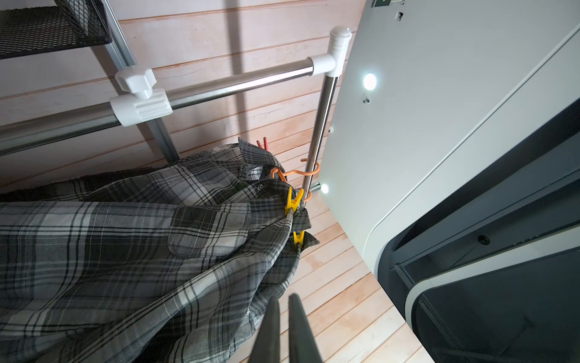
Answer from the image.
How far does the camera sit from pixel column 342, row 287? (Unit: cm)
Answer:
82 cm
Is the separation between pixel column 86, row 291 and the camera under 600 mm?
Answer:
yes
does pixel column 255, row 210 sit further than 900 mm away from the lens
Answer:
no
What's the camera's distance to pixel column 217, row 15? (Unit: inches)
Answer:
15 in
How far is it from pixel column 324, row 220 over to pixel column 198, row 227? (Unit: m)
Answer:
0.73 m
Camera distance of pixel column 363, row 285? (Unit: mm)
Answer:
833 mm
